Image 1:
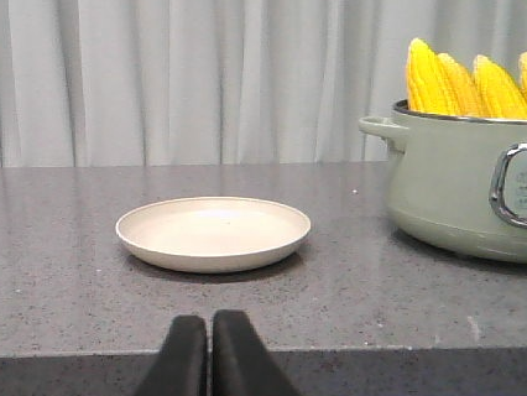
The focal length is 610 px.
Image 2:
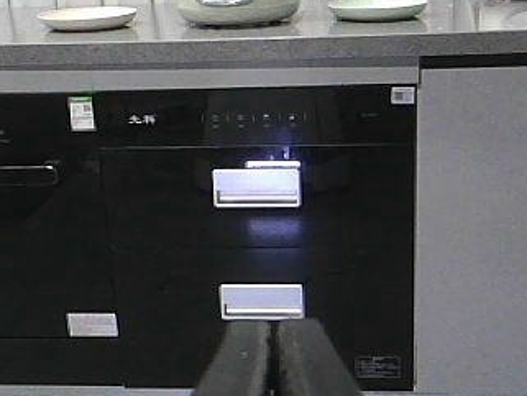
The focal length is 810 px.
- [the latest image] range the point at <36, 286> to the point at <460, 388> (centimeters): 86
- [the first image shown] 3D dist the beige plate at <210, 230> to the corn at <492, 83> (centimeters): 35
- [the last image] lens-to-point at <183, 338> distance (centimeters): 164
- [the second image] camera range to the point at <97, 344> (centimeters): 167
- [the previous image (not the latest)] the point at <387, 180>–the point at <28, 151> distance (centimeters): 63
